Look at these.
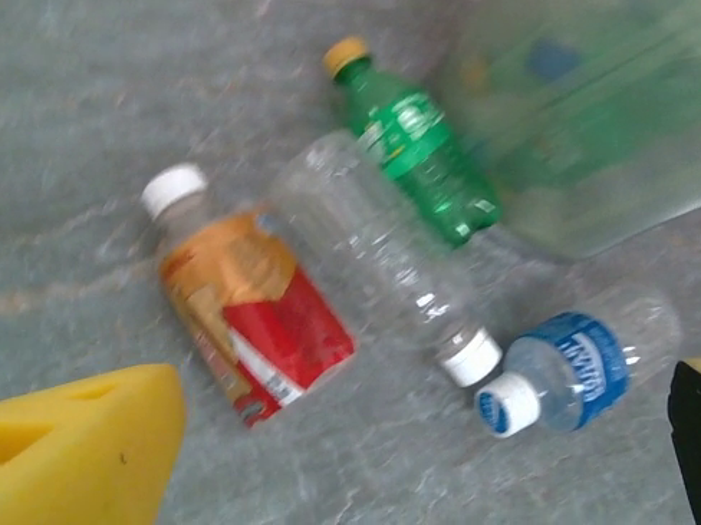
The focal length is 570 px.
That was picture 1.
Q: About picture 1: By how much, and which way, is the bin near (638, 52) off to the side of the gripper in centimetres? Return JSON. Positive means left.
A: {"left_cm": -10.6}
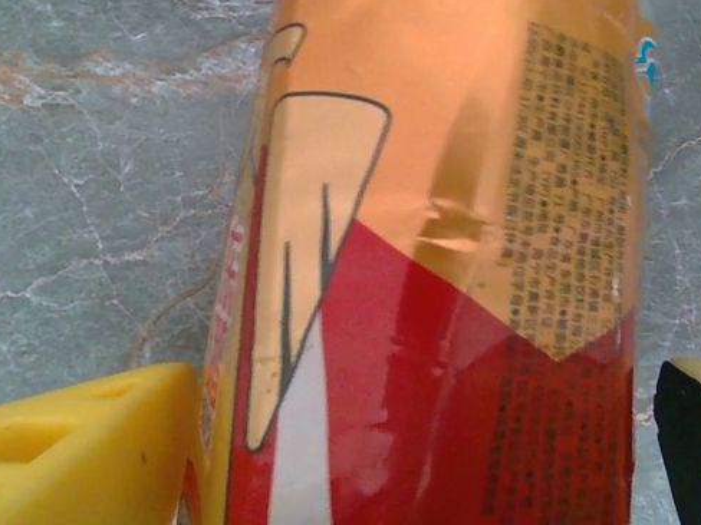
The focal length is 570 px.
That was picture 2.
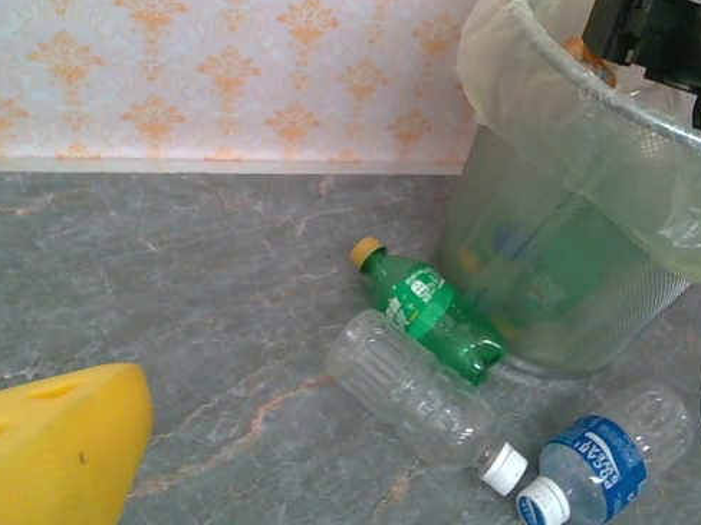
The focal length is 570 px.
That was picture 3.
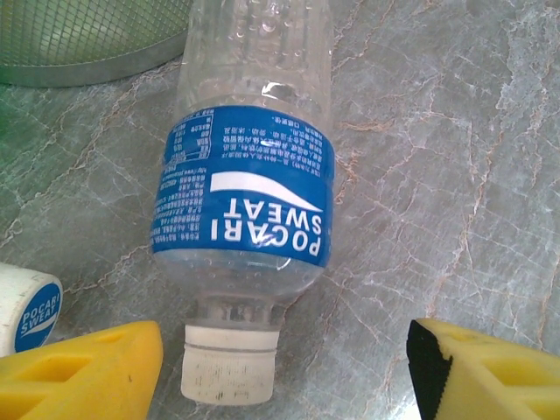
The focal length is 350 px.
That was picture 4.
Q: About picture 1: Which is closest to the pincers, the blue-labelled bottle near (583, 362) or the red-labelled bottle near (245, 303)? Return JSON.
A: {"answer": "red-labelled bottle"}
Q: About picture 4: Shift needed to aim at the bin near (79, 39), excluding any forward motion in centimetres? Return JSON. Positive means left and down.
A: {"left_cm": 8.6, "down_cm": -7.4}
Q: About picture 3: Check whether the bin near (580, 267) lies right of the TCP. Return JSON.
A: {"answer": true}
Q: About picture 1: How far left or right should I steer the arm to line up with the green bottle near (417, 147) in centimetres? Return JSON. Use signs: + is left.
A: {"left_cm": 0.4}
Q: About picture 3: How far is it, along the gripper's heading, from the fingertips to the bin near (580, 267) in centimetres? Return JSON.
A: {"answer_cm": 27.2}
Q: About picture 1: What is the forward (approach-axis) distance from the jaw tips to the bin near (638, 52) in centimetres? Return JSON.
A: {"answer_cm": 21.0}
